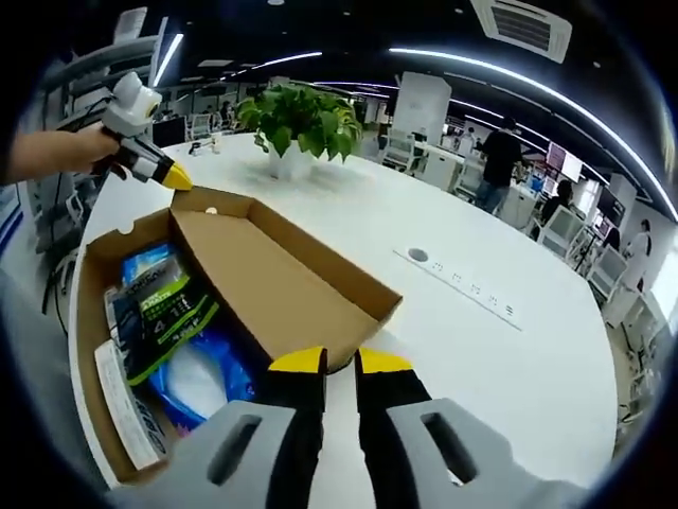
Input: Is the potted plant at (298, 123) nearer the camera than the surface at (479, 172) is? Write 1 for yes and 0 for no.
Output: 1
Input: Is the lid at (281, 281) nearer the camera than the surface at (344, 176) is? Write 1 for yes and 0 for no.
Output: 1
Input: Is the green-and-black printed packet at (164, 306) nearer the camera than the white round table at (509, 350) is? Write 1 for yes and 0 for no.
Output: 1
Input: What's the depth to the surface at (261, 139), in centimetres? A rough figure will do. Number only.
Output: 58
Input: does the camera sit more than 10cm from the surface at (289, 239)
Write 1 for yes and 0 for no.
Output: 1
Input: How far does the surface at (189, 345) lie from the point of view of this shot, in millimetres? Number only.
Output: 140
